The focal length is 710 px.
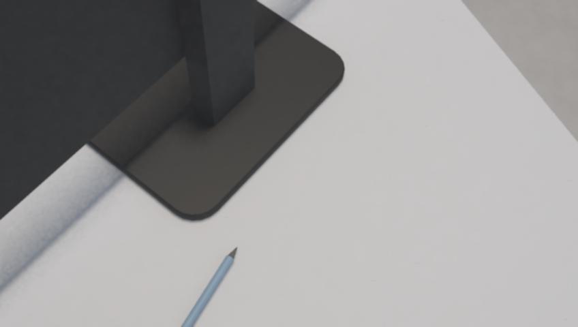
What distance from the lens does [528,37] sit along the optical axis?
1.885 metres

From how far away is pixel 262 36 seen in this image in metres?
0.684

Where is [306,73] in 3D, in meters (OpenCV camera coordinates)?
(0.016, -0.084, 0.665)

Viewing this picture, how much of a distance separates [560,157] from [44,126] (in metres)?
0.439

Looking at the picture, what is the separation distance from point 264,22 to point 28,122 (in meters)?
0.295

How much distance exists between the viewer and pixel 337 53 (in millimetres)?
679

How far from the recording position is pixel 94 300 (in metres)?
0.564

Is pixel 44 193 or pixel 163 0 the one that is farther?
pixel 44 193

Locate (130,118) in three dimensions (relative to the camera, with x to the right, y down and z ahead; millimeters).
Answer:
(-141, -40, 635)

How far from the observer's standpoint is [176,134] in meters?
0.628

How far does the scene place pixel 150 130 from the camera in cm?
63.0

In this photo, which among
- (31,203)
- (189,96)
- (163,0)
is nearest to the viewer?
(163,0)

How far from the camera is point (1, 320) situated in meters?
0.554

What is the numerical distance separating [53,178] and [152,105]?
106mm

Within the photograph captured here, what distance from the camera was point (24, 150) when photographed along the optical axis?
474 millimetres

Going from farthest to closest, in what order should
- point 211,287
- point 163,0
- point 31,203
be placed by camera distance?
point 31,203, point 211,287, point 163,0

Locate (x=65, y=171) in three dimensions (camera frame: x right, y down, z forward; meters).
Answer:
(-0.193, 0.007, 0.619)

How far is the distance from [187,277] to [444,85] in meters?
0.299

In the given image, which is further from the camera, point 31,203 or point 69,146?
point 31,203

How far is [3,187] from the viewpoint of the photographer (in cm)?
48.0

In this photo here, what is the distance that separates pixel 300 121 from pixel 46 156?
23.1cm

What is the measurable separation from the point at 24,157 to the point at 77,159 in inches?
5.72

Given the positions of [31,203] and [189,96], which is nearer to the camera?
[31,203]
